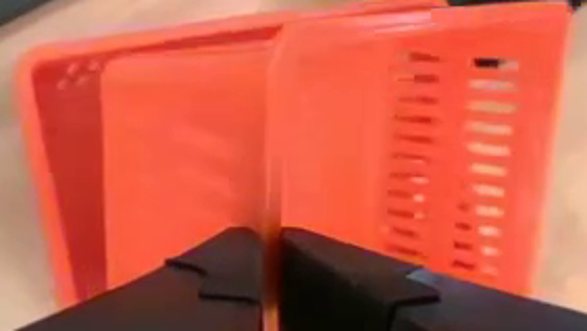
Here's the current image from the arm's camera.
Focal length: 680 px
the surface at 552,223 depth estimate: 14.8 inches
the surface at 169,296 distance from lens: 2.5 inches
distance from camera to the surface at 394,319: 2.5 inches
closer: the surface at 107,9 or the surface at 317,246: the surface at 317,246
